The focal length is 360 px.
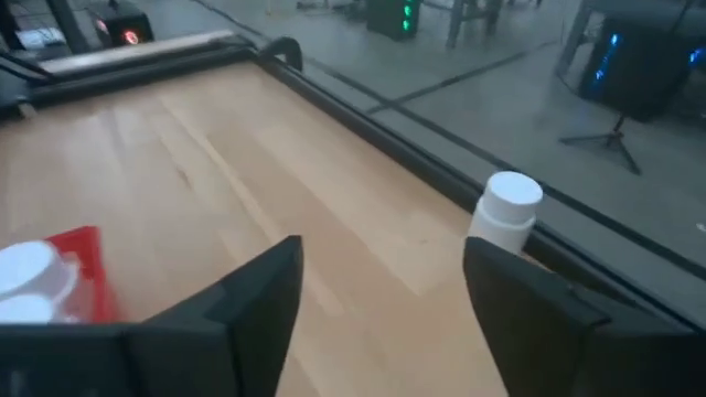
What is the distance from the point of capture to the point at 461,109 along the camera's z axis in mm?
2278

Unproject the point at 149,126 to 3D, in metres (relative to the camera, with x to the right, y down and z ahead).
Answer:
(-0.249, -0.088, 0.437)

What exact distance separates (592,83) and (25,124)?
273.5 centimetres

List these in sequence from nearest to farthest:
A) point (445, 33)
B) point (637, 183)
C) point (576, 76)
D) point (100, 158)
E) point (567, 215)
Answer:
point (100, 158) → point (567, 215) → point (637, 183) → point (576, 76) → point (445, 33)

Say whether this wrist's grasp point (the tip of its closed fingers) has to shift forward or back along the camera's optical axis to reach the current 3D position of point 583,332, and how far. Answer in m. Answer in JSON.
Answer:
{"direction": "back", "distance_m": 0.050}

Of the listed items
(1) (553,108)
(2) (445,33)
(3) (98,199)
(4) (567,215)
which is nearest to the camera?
(3) (98,199)

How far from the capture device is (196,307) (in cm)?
6.4

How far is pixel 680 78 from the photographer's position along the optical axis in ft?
6.071

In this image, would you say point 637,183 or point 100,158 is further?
point 637,183

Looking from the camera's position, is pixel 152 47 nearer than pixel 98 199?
No

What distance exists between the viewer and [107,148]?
0.401 metres

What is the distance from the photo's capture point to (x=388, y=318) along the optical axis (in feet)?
0.767

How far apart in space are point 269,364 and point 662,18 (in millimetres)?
2654

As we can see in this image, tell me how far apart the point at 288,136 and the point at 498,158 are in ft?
5.497

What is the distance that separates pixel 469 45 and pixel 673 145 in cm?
177.7

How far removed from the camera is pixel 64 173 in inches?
14.36

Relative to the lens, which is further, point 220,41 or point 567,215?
point 567,215

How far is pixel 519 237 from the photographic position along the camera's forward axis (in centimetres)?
24.8

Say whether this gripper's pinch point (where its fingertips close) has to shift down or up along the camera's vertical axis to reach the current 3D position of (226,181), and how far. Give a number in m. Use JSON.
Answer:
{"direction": "up", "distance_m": 0.035}

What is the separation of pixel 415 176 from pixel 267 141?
0.173m

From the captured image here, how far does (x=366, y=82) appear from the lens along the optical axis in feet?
8.541

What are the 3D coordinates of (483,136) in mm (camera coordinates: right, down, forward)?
(747, -350, 2032)

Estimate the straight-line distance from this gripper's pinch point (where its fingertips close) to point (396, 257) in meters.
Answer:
0.169

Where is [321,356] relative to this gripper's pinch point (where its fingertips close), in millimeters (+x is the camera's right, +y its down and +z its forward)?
(-29, 77, 105)

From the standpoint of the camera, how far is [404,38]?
131.65 inches

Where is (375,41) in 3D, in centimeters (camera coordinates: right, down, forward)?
(21.5, -143.5, 327.9)

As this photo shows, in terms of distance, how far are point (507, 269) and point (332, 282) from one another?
188 mm
